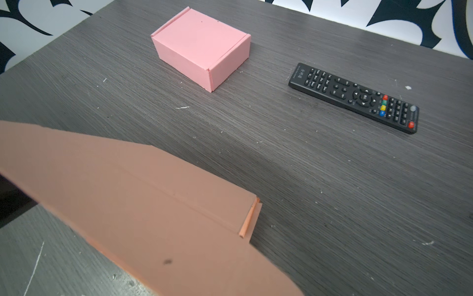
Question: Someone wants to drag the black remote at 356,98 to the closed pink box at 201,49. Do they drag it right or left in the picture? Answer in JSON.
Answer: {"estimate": "left"}

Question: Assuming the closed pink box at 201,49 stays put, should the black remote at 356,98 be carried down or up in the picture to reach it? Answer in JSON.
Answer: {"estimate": "up"}

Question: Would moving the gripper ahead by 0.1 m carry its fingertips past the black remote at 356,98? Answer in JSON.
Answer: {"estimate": false}

